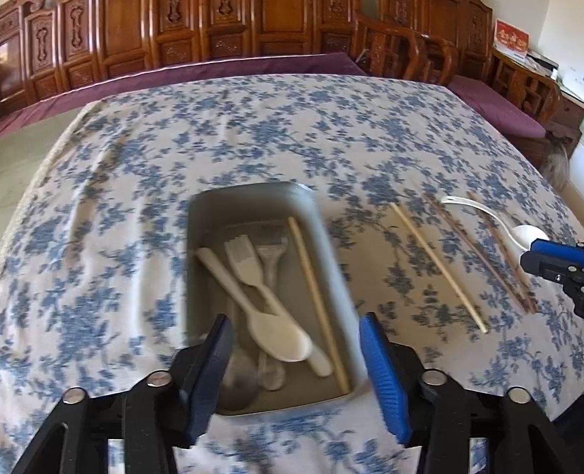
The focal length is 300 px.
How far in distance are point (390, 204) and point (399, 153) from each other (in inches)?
5.25

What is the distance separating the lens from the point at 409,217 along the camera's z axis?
0.35 metres

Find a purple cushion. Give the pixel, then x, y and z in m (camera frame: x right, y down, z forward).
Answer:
(495, 106), at (0.821, -0.540, 0.944)

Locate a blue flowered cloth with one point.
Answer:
(248, 136)

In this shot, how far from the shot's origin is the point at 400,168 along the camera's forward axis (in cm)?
42.2

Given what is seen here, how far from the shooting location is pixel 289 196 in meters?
0.31

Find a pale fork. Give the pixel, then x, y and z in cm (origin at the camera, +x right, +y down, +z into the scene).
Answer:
(244, 264), at (-4.5, 2.6, 28.2)

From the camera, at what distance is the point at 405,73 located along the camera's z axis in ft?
2.66

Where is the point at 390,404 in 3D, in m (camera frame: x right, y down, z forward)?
(0.030, 0.051, 0.078)

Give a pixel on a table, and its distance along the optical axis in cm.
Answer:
(111, 166), 40.5 cm

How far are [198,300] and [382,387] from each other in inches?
7.78

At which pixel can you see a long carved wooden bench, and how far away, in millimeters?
(248, 8), 1009 millimeters

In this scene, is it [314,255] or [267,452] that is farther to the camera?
[314,255]

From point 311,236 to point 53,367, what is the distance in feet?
0.98

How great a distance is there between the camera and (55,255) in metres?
0.29

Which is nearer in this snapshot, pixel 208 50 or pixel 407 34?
pixel 407 34

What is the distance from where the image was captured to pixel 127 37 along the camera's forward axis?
0.97m

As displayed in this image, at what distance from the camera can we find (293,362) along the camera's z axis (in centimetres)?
23.4

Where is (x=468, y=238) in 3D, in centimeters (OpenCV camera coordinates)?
(22.1, 0.1, 33.5)

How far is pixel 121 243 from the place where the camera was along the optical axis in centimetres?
30.7

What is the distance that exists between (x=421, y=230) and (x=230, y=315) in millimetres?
239

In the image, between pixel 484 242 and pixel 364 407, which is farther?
pixel 484 242

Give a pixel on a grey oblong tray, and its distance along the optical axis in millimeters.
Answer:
[199,224], 296 millimeters
